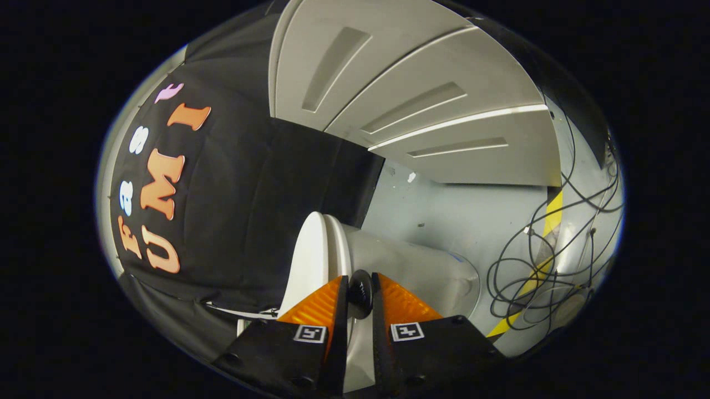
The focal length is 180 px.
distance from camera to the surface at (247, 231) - 98 centimetres
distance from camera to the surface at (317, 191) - 114 centimetres
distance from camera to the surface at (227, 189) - 84 centimetres
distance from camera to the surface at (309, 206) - 115 centimetres
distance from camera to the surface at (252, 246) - 102 centimetres
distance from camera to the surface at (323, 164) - 110 centimetres
